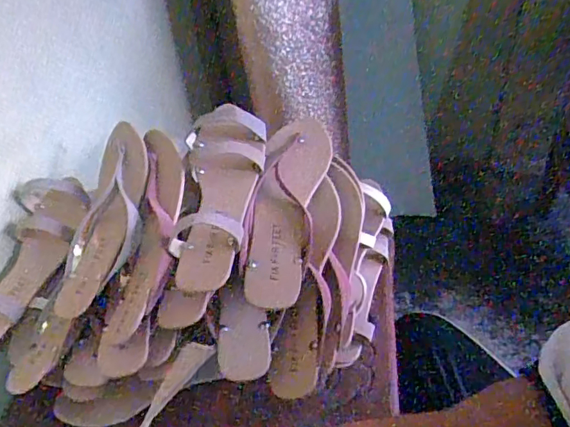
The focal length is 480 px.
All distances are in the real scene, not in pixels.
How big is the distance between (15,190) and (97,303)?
8.41 inches

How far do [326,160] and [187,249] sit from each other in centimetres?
18.5

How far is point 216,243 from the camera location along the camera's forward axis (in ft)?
1.52

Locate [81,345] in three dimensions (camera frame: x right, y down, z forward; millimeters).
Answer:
(-202, 132, 482)

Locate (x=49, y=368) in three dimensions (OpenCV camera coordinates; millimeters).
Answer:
(-233, 154, 479)

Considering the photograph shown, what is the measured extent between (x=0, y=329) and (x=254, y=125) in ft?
1.14

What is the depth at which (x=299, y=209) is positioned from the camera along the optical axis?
0.52 metres

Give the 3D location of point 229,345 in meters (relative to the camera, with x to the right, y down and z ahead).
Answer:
(-0.054, 0.129, 0.475)

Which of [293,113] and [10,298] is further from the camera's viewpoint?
[293,113]

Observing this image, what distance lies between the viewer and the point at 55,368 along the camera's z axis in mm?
480

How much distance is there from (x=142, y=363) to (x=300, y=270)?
175mm

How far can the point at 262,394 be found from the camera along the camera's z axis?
46.5cm

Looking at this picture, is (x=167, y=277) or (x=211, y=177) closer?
(x=167, y=277)

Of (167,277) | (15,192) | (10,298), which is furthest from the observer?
(15,192)

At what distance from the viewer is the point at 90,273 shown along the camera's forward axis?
50.3 cm

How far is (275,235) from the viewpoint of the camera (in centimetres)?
49.6

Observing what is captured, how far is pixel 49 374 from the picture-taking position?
18.95 inches

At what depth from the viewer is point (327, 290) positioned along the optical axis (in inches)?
19.89

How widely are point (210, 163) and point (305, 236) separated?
13.1 cm

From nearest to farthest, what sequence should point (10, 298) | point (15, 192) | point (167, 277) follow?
point (167, 277) → point (10, 298) → point (15, 192)

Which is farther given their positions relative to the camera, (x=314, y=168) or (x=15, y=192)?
(x=15, y=192)

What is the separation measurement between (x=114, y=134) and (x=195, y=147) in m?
0.09

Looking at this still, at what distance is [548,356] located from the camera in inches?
15.56
